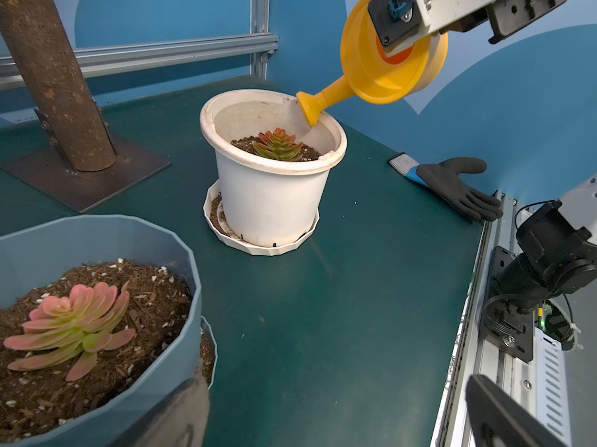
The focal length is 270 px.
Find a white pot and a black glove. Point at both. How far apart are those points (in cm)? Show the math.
White pot: pixel (270, 194), depth ≈ 29.2 cm
Black glove: pixel (456, 185), depth ≈ 54.1 cm
Gap across the image ≈ 31.9 cm
Depth gap = 54.1 - 29.2 = 24.9 cm
Distance = √(gap across the image² + depth gap²) = √(31.9² + 24.9²) = 40.5 cm
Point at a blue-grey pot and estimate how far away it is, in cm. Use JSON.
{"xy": [159, 301], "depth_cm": 20.6}
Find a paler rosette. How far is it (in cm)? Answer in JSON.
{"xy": [69, 325], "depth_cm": 16.6}
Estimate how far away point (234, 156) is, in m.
0.256
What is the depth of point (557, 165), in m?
0.565
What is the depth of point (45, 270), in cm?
18.9
